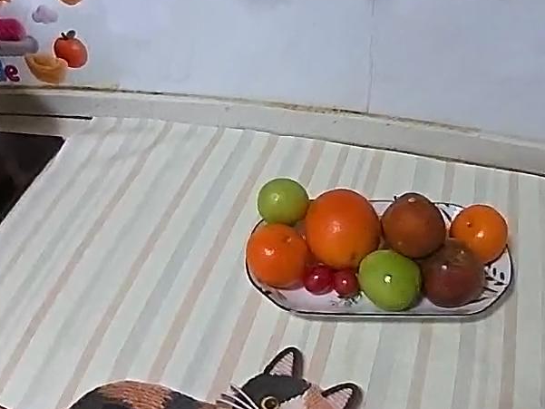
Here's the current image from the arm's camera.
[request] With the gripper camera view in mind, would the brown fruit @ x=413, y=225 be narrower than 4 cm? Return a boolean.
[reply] False
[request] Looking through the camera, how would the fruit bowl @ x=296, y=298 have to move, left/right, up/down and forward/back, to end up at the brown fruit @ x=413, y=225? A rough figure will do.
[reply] Right: 11 cm / up: 7 cm / back: 5 cm.
